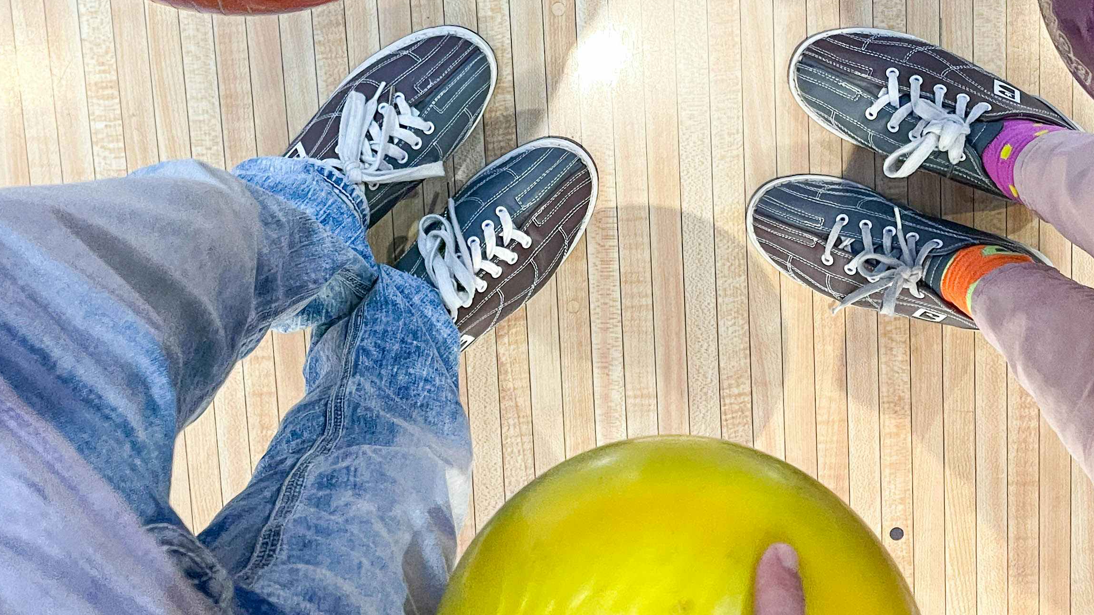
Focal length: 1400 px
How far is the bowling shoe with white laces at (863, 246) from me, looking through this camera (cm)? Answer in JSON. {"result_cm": 119.9}
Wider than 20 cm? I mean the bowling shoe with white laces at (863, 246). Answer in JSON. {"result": false}
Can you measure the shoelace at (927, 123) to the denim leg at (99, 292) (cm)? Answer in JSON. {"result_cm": 75.4}
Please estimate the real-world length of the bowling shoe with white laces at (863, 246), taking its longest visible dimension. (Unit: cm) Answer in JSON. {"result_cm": 25.8}
